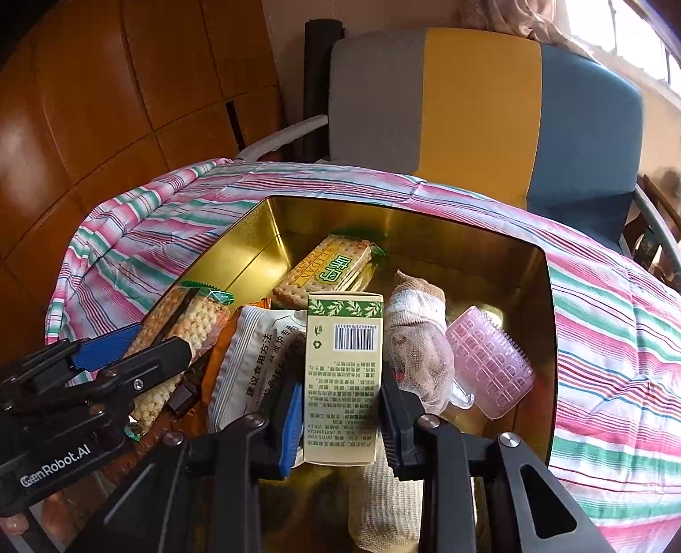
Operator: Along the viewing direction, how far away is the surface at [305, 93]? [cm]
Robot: Roughly 97.4cm
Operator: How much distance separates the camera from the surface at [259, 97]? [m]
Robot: Roughly 1.130m
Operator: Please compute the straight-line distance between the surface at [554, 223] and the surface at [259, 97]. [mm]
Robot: Roughly 1390mm
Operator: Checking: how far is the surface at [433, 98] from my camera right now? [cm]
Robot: Roughly 68.1cm
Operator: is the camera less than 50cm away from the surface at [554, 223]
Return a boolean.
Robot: True
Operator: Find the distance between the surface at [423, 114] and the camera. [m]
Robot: Roughly 0.729m
